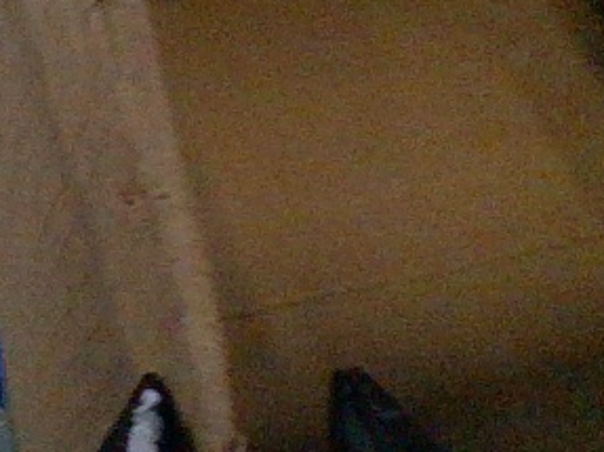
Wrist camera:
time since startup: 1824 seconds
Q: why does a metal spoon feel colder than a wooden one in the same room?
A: metal conducts heat away from your hand faster than wood does.
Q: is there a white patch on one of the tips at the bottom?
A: yes, on the left one
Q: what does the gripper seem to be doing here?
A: it's pointed at a plain brown surface, but the exact task isn't clear from this photo.
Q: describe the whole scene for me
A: it's a dim, grainy close view of a brown surface, with a paler strip running down the left side and a thin dark line across the right part. two dark pointed gripper tips poke in from the bottom, and there's a sliver of blue at the left edge.
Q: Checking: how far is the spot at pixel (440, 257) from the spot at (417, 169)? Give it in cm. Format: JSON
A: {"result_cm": 3.7}
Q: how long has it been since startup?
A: it's been 1824 seconds since startup.
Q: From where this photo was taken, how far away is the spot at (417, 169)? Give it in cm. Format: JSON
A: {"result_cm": 32.9}
